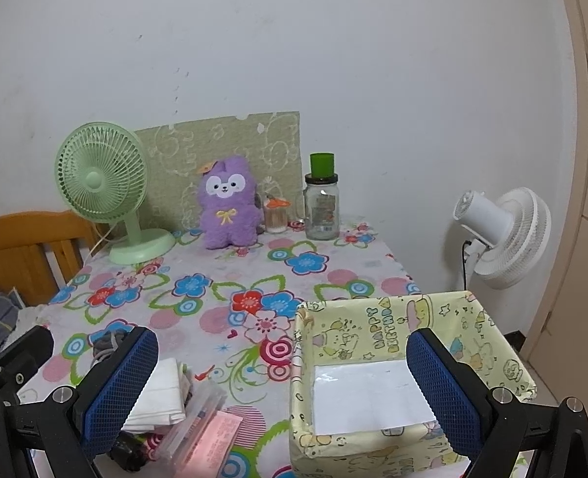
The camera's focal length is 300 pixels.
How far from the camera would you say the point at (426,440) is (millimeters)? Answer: It's about 159 mm away.
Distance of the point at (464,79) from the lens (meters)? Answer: About 0.681 m from the camera.
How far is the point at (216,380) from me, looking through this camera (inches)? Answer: Somewhere near 12.9 in.
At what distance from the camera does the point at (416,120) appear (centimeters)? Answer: Maybe 72.8 cm.
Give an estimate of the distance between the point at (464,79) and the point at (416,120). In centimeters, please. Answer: I get 22.0 cm.
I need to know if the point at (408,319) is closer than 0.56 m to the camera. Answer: yes
